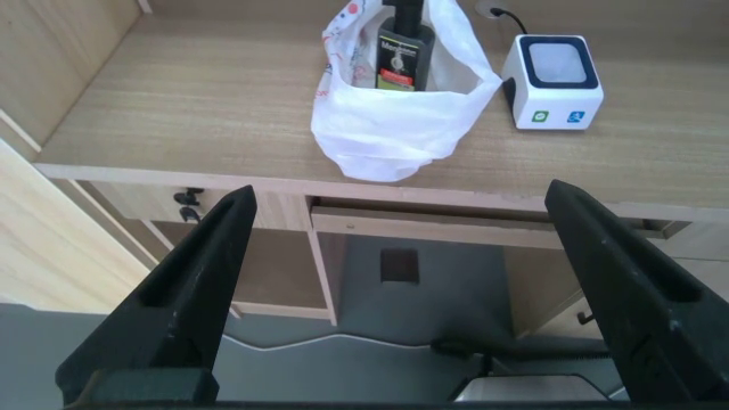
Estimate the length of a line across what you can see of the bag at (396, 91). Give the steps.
True span: about 19.5 cm
Edge pixels: (317, 91), (494, 91)
Span in the image = 494 - 317 = 177 px
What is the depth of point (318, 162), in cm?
43.1
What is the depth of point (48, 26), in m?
0.436
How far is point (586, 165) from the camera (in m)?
0.445
